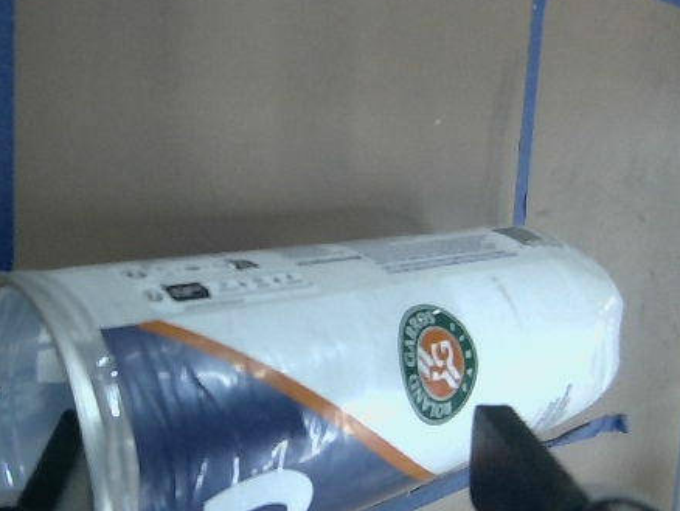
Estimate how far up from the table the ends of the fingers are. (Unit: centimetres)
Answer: 7.0 cm
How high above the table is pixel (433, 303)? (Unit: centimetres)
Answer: 6.6 cm
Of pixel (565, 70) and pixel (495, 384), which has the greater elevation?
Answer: Pixel (495, 384)
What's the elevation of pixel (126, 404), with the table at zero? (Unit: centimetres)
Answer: 7.2 cm
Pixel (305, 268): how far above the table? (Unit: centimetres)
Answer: 5.3 cm
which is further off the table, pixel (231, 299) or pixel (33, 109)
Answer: Pixel (231, 299)
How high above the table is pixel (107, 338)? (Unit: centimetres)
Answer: 6.4 cm
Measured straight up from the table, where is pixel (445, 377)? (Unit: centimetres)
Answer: 7.5 cm
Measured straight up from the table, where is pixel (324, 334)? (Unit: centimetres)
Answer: 6.8 cm
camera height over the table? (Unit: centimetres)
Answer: 18.2 cm
